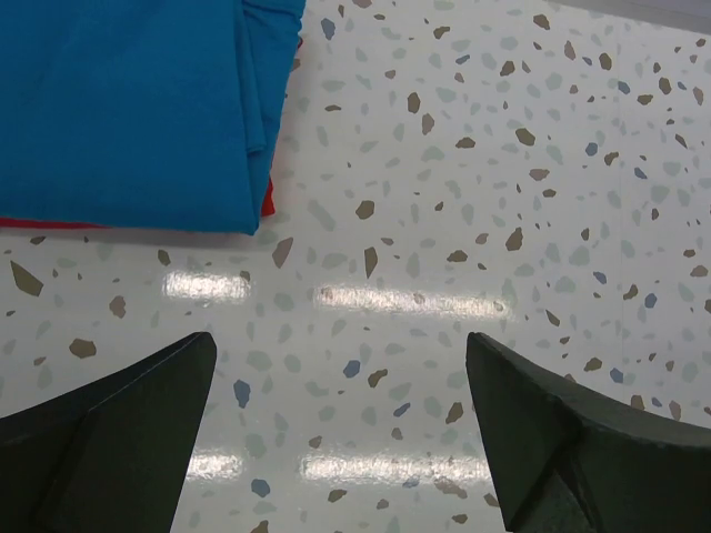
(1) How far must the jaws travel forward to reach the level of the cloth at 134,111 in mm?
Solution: 185
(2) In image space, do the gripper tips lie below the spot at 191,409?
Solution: no
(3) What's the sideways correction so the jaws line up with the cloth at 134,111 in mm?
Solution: left: 139
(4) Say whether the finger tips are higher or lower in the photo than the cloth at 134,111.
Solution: lower
